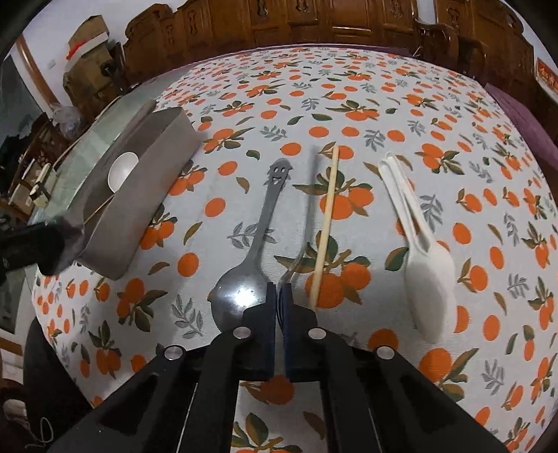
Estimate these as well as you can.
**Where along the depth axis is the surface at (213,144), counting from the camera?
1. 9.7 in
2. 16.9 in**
1

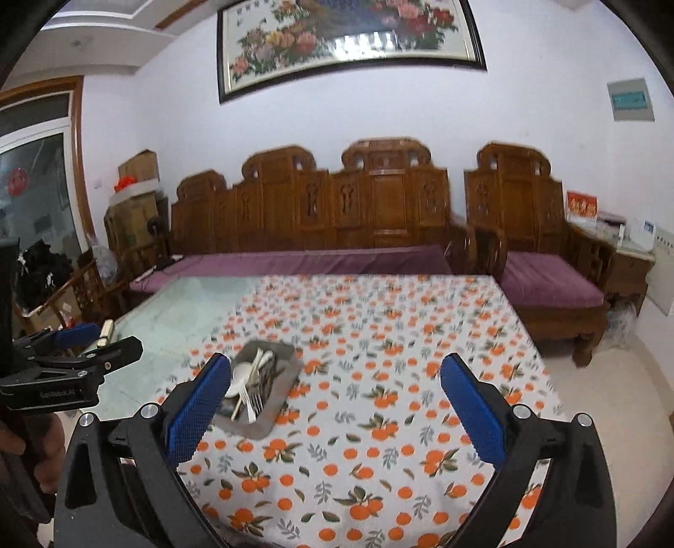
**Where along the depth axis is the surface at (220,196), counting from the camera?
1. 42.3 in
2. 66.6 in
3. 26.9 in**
2

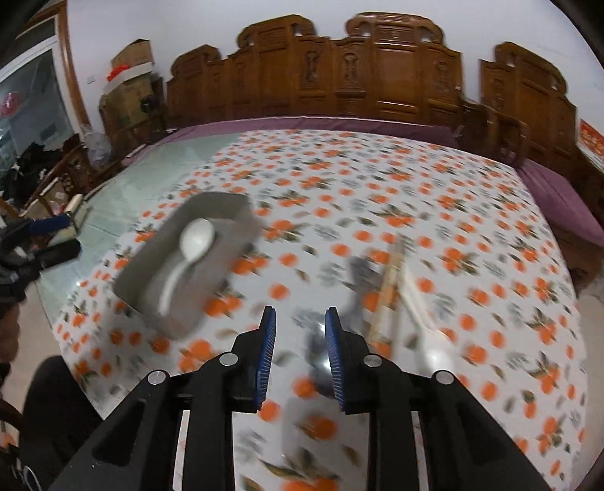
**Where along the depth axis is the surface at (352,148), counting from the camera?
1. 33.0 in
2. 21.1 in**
2

